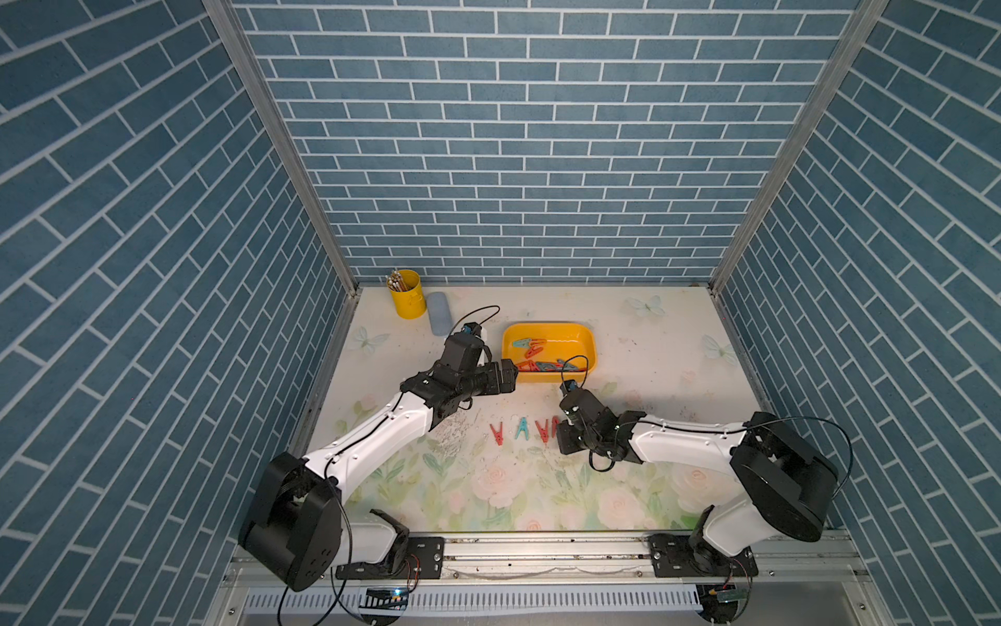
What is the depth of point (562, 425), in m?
0.803
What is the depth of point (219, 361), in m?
0.717
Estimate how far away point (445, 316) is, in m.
1.121
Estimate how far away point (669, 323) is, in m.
1.144
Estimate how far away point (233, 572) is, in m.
0.737
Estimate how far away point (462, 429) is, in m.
0.925
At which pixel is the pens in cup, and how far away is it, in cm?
(394, 281), 100.0 cm
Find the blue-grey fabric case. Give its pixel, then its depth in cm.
(440, 315), 112.5 cm
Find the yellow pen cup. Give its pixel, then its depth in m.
(410, 303), 1.077 m
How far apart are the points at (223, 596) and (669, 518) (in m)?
0.882
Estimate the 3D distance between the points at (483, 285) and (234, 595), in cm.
93.4
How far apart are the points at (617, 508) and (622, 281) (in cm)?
71.1
